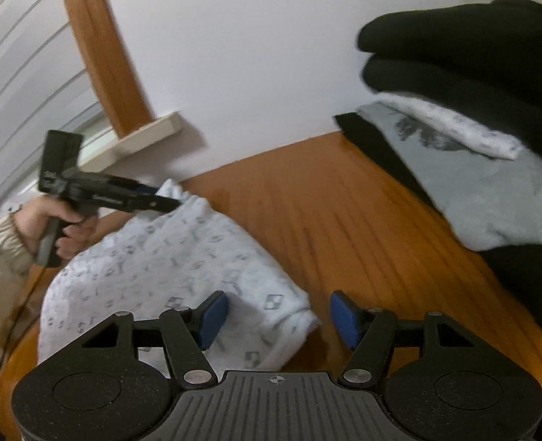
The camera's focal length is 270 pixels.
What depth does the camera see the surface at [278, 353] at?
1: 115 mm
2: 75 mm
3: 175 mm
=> 1
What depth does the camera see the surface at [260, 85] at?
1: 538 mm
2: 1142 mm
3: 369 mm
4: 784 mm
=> 3
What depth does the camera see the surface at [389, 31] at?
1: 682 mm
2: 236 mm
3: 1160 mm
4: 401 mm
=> 2
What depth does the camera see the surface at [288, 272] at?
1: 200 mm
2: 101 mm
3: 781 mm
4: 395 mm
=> 1
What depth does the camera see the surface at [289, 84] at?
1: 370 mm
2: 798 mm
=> 1
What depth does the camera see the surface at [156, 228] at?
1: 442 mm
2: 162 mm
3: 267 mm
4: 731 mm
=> 3
